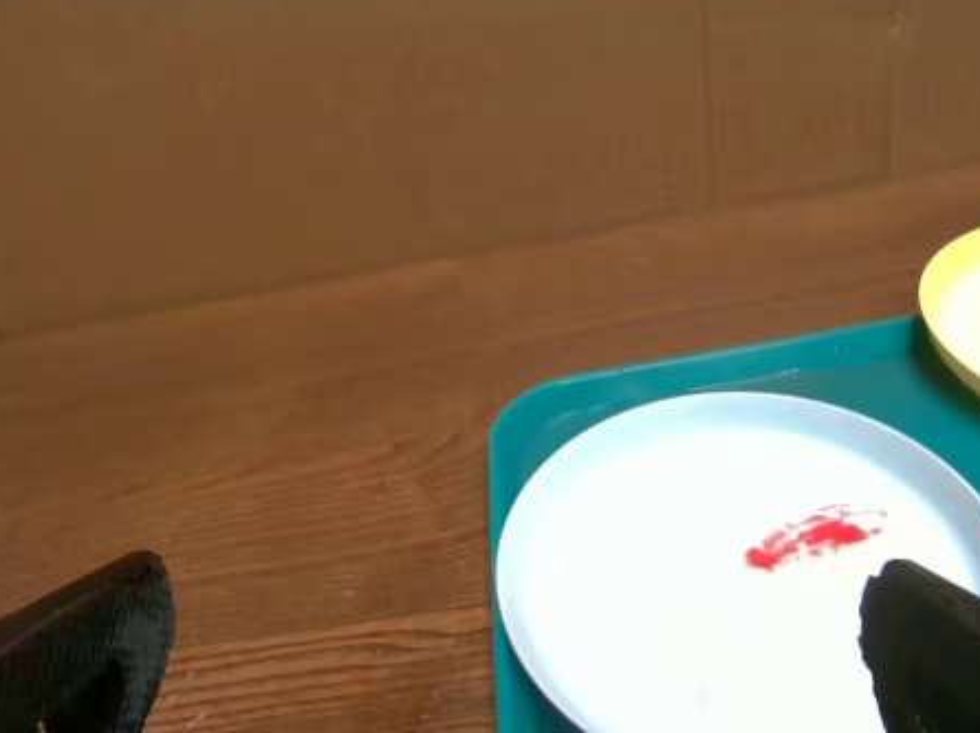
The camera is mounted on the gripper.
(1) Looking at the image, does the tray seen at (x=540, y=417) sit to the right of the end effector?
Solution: yes
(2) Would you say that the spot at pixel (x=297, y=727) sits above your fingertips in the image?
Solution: no
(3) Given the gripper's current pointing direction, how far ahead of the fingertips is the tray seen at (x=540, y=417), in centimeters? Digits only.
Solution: 25.6
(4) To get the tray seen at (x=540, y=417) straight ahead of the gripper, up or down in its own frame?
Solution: down
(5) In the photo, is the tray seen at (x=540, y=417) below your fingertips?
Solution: no
